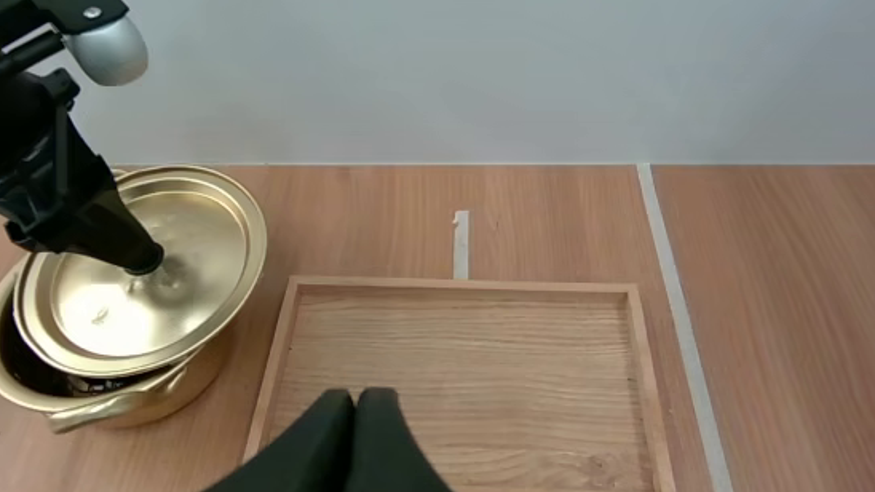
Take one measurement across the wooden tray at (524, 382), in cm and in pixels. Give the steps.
Physical size ≈ 25.9 cm
Edge pixels: (262, 384), (658, 403)
Apparent size = √((658 - 262)² + (403 - 384)²) = 396 px
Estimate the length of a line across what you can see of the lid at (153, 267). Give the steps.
Physical size ≈ 16.6 cm
Edge pixels: (47, 361), (243, 189)
Apparent size = √((243 - 47)² + (361 - 189)²) = 261 px
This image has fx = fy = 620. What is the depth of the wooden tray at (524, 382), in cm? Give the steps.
Distance from the camera = focal length × physical size / apparent size = 620 × 25.9 / 396 = 40.6 cm
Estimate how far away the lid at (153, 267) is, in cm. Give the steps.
Distance from the camera = focal length × physical size / apparent size = 620 × 16.6 / 261 = 39.4 cm
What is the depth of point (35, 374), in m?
0.41
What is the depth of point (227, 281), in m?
0.41
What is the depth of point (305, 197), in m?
0.56
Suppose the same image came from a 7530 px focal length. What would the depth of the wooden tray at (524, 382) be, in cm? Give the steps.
Distance from the camera = focal length × physical size / apparent size = 7530 × 25.9 / 396 = 492.5 cm
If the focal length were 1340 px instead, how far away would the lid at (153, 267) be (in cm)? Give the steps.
Distance from the camera = focal length × physical size / apparent size = 1340 × 16.6 / 261 = 85.2 cm
